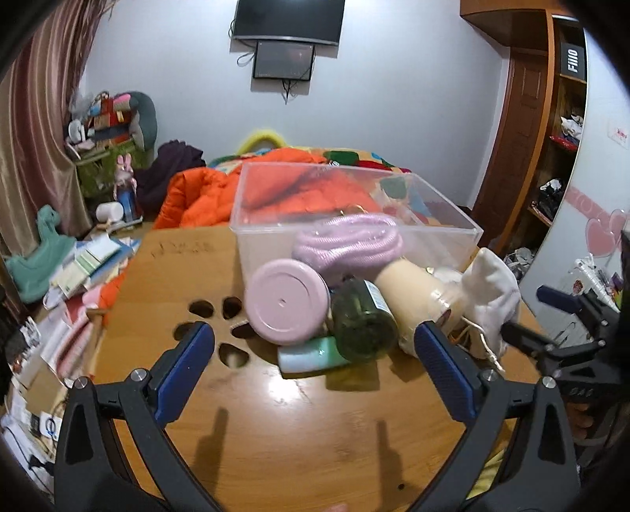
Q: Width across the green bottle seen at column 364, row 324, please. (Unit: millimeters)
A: Approximately 38 millimeters
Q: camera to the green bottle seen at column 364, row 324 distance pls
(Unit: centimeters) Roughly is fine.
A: Approximately 14 centimeters
